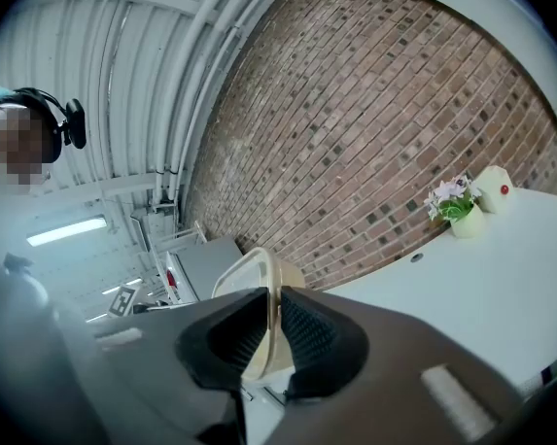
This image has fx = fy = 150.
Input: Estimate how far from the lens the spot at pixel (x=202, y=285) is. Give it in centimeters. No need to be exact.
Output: Estimated at 91 centimeters.
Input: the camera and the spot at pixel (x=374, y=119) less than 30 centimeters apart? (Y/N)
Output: N
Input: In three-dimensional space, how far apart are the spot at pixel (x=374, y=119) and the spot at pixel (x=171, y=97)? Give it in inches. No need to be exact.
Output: About 56 inches, straight-line.
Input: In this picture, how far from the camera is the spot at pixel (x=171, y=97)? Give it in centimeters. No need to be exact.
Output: Roughly 78 centimeters from the viewpoint.
